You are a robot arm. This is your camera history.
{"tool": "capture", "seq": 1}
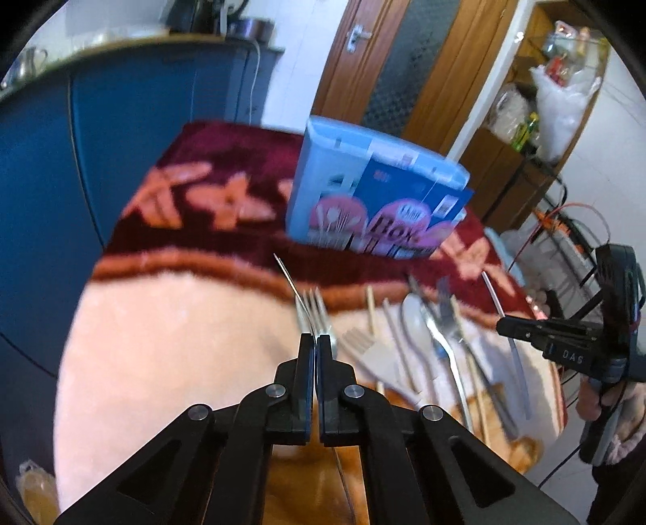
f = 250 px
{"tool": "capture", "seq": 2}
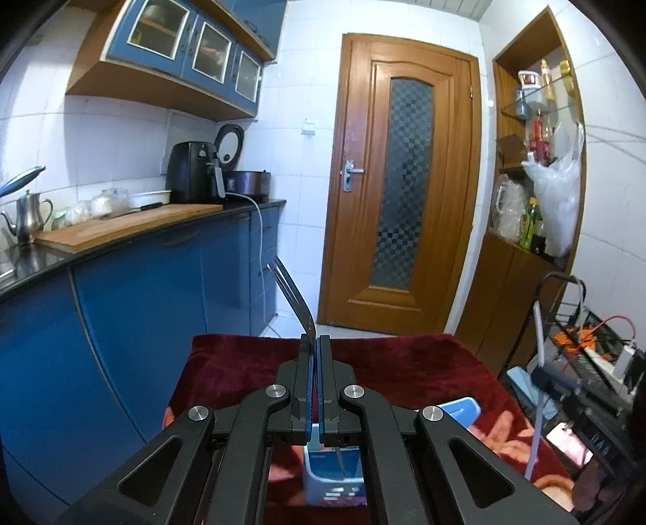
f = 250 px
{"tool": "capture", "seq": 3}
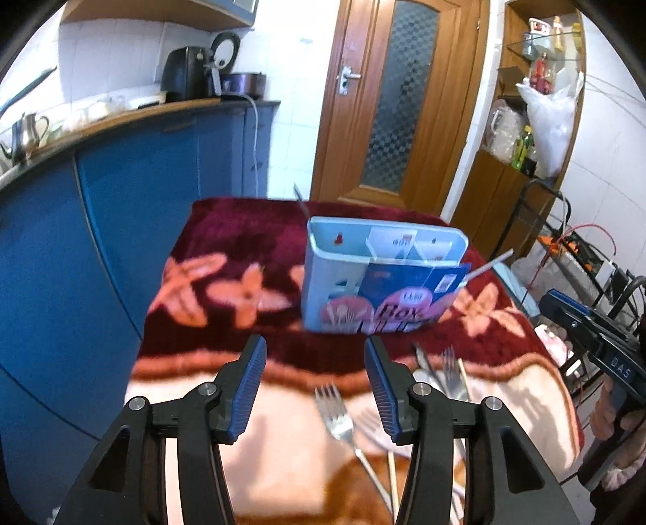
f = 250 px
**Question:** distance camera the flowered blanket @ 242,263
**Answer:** It's about 33.3 centimeters away.

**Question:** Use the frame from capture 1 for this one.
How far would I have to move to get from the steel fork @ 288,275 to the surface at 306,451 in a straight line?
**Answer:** 13.7 centimeters or so.

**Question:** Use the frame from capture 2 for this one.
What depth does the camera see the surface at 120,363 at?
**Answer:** It's 45.4 centimeters away.

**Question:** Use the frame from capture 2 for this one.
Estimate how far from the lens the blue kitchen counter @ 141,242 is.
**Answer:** 50.5 centimeters, roughly.

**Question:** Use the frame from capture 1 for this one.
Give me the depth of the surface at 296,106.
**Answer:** I'd estimate 124.5 centimeters.

